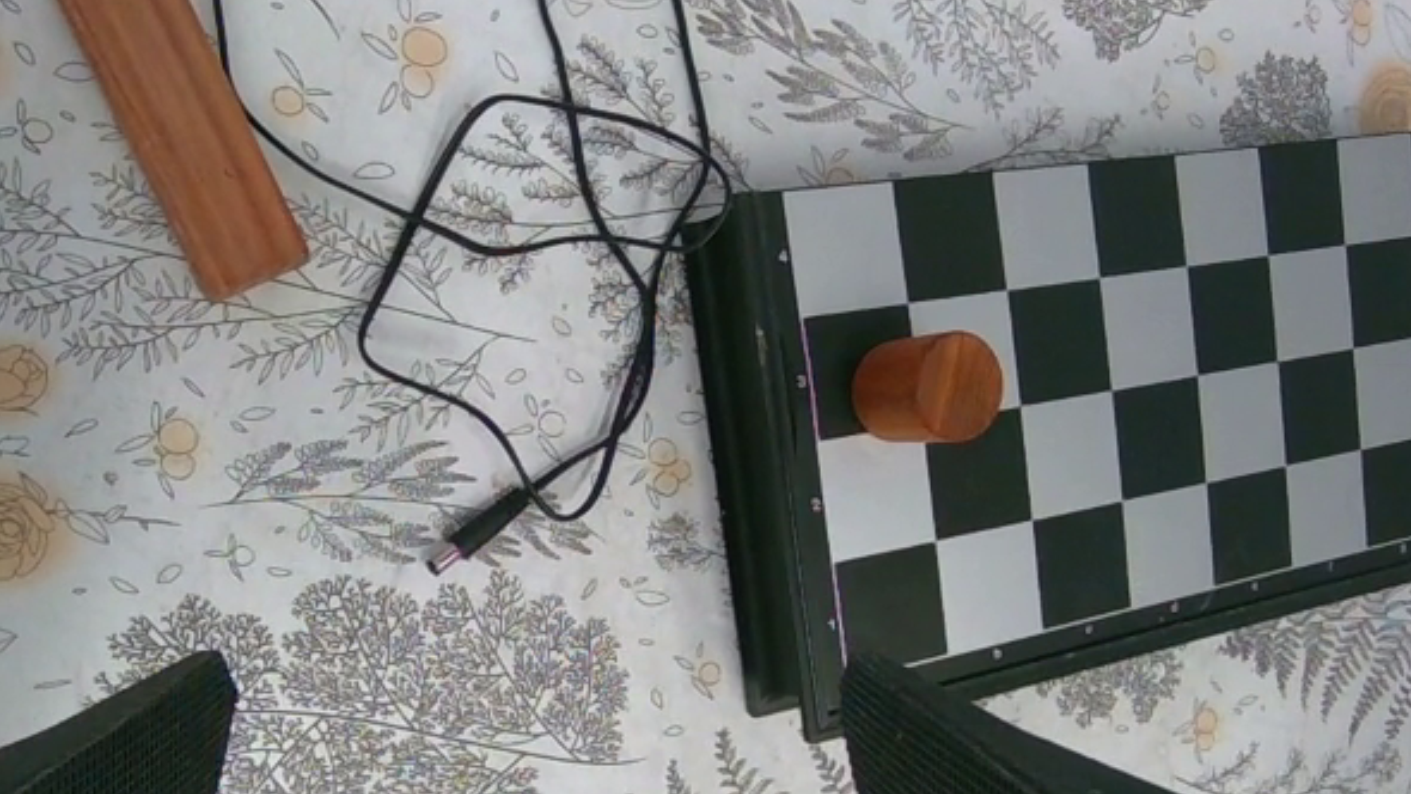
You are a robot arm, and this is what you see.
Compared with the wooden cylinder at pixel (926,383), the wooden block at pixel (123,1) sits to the left in the photo.
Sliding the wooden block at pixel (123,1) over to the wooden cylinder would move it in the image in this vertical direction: down.
